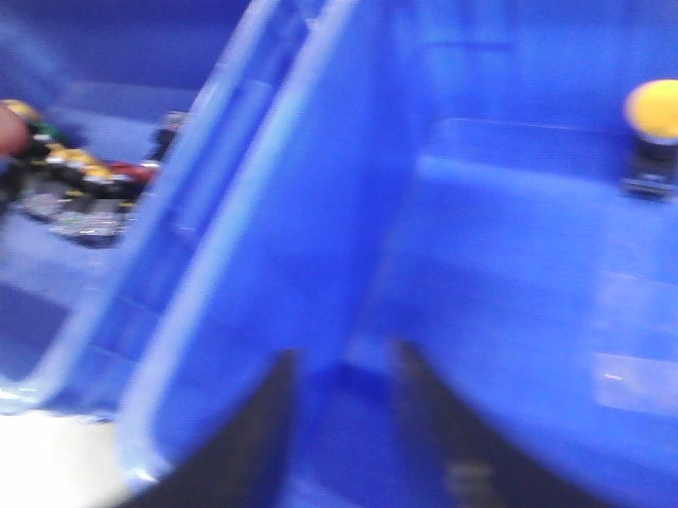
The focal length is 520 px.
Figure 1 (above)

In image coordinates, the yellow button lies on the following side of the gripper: right.
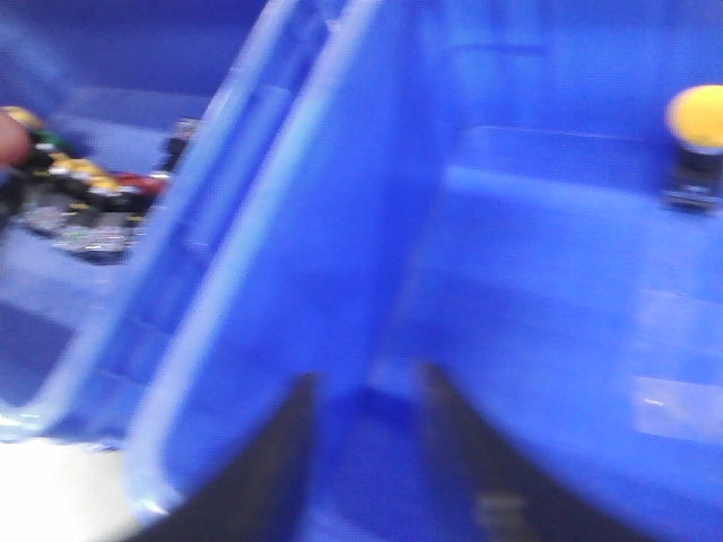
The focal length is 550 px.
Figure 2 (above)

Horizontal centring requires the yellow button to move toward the left.
